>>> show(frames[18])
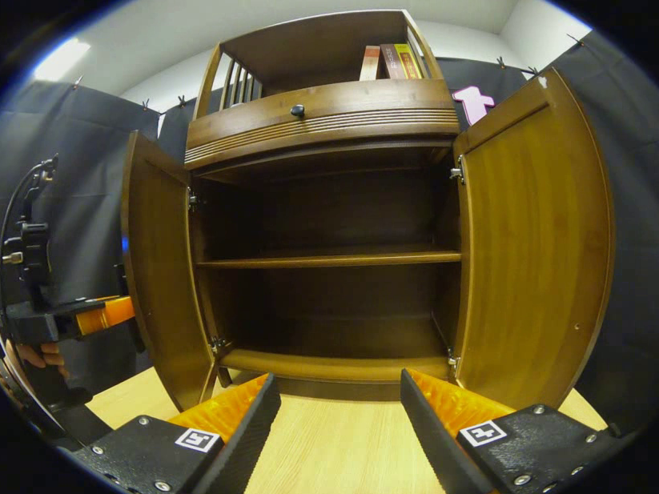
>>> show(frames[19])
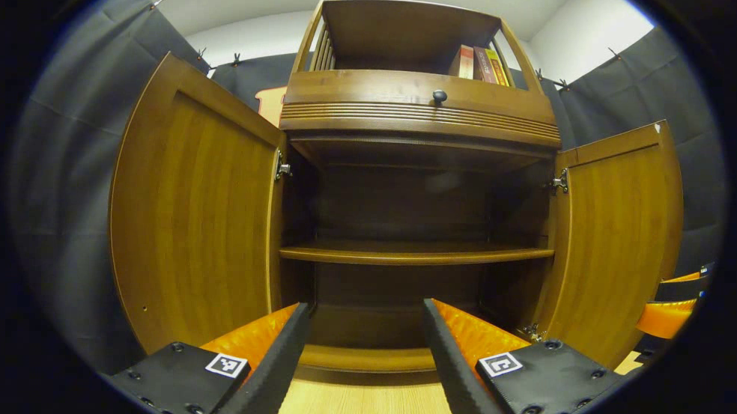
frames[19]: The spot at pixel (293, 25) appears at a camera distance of 1.340m.
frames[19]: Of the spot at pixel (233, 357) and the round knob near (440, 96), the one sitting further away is the round knob near (440, 96).
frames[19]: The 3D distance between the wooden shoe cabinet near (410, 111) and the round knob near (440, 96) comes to 0.064m.
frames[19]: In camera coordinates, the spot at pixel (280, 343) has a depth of 0.092m.
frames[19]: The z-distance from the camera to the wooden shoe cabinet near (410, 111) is 0.388m.
